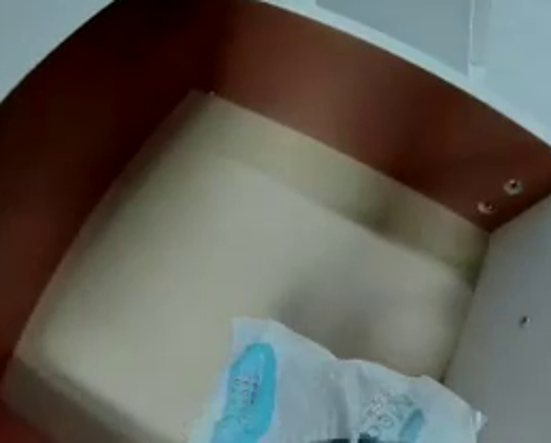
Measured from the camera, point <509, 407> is 110 millimetres away.
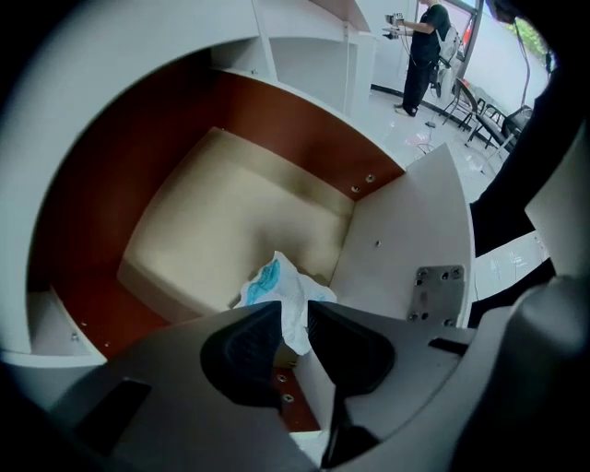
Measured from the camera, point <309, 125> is 137 millimetres away.
